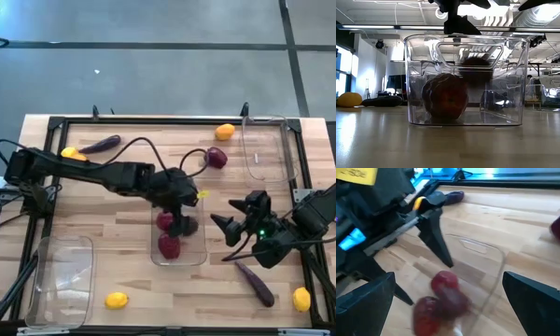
> Is the yellow label at (355, 175) less than 7cm from where the fingers end? Answer yes or no.
No
